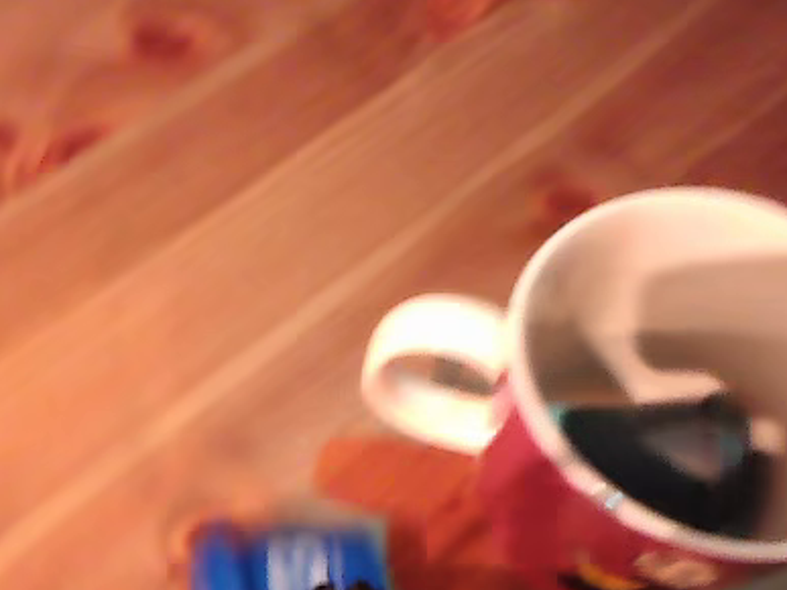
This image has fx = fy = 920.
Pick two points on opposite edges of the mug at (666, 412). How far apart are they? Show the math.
True span ~ 7.9 cm
Endpoints: (571, 221), (749, 576)
Span in the image = sqrt((749 - 571)**2 + (576 - 221)**2) = 397 px
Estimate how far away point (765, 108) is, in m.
0.317
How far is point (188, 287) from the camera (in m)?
0.283
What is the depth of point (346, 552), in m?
0.247
